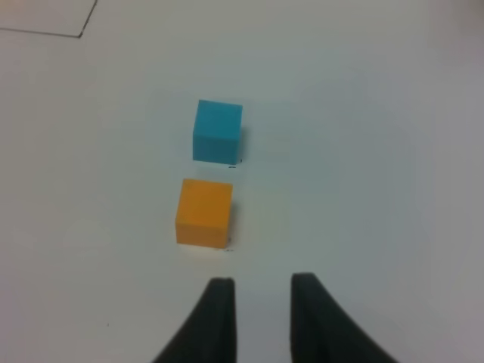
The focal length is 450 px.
> What's the z-distance of the teal-blue cube from the camera? Roughly is fine.
approximately 40 cm
> Does the orange block fit in 1.8 cm of space side to side? Reply YES or NO.
NO
> Tell me how wide the teal-blue cube is. Roughly is fine.
approximately 4 cm
